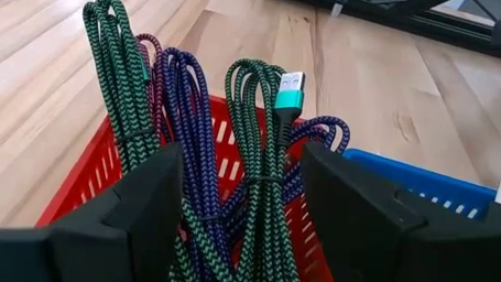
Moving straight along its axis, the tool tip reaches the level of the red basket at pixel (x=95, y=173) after 4.3 cm.
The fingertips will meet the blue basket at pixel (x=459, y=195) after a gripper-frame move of 11.8 cm to the right, 5.4 cm down and 5.9 cm forward.
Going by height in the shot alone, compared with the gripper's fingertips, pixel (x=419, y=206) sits lower.
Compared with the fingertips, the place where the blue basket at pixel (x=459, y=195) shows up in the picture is lower.
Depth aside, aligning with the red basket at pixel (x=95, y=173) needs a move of 6.3 cm to the left and 3.1 cm down.
